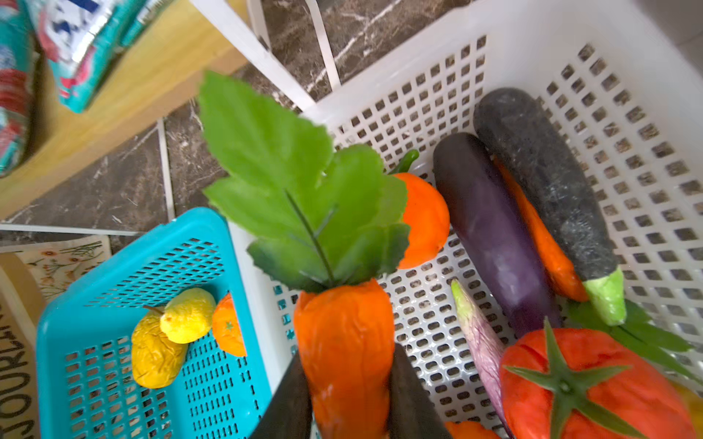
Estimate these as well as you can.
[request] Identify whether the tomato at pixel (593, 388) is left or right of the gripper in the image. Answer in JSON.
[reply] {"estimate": "right"}
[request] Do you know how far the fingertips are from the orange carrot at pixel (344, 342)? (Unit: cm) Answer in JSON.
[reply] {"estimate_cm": 3.1}
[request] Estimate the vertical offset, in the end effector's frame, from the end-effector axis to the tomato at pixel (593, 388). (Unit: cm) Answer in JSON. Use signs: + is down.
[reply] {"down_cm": 3.6}
